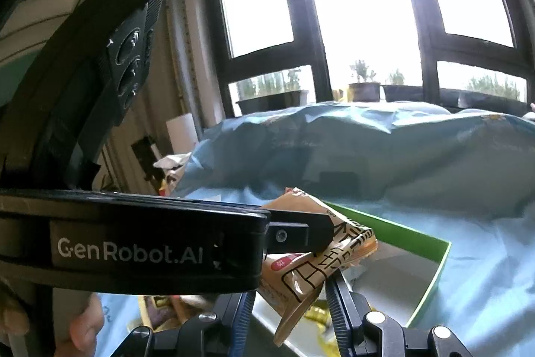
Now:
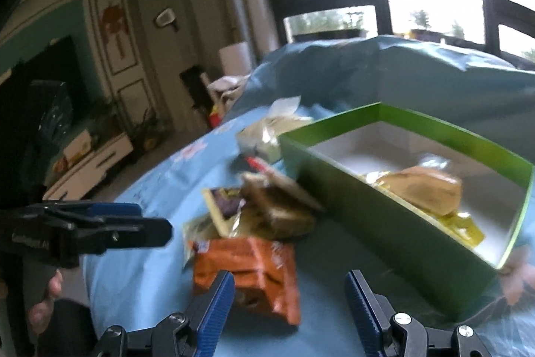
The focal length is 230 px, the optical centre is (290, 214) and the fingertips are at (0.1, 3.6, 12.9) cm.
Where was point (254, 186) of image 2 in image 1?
[176, 298]
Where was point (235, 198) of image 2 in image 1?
[162, 307]
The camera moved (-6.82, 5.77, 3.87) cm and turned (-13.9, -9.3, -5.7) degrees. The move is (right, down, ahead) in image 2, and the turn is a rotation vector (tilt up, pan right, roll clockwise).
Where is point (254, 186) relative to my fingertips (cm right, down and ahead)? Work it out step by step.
In image 1: (176, 298)
Lens distortion: too large to triangulate
Depth by eye: about 25.2 cm
Right of the camera = (x - centre x) * depth / focal length = (254 - 290) * 25.2 / 230 = -3.9 cm
Down from the camera = (y - centre y) * depth / focal length = (186 - 214) * 25.2 / 230 = -3.1 cm
From the fingertips = (right, down, depth) - fingertips = (-3.9, -3.1, 25.2) - (0.1, 3.6, 12.9) = (-4.0, -6.7, 12.3) cm
Would closing now pinch that exact spot? no
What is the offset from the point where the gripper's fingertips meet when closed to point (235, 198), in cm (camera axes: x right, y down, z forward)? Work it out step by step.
In image 1: (162, 307)
Lens distortion: too large to triangulate
Depth by eye: about 25.4 cm
Right of the camera: about -6.2 cm
Down from the camera: about -1.9 cm
From the fingertips = (right, down, depth) - fingertips = (-6.2, -1.9, 25.4) - (0.1, 3.6, 12.9) = (-6.3, -5.5, 12.5) cm
Would closing now pinch that exact spot? no
